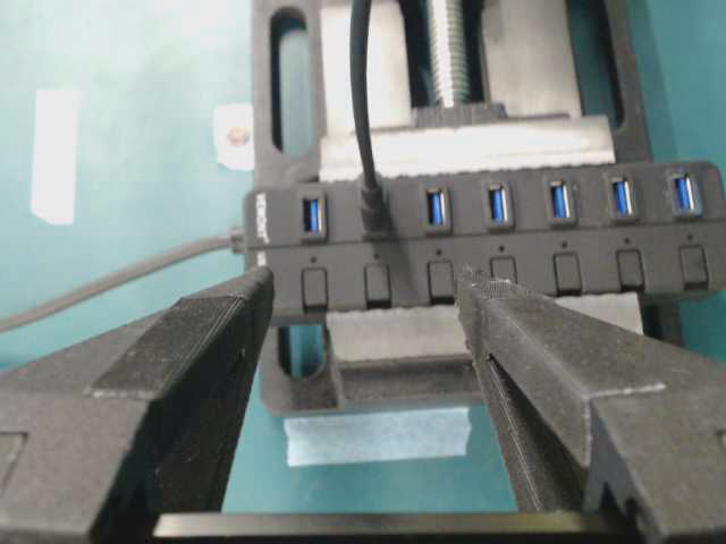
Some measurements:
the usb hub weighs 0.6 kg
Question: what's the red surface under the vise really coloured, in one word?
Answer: teal

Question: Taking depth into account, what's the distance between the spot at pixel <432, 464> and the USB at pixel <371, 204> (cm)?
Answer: 11.4

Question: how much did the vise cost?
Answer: can't tell from the photo

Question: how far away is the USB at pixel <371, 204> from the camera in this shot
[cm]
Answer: 22.6

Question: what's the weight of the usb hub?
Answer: 0.6 kg

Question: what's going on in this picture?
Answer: a gripper with two dark jaws is over a black usb hub held in a metal vise on a teal surface, with a cable plugged into the hub and some pieces of tape around it.

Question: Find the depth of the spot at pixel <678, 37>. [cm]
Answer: 32.4

